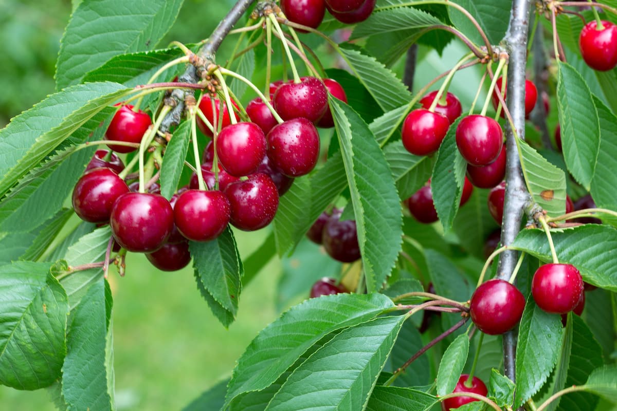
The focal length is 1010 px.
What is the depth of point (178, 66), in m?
0.41
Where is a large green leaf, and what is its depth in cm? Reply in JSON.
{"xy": [370, 194], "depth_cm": 40.6}
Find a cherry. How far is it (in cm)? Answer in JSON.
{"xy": [141, 221], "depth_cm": 35.9}
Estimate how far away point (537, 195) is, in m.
0.41
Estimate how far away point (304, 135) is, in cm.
37.9
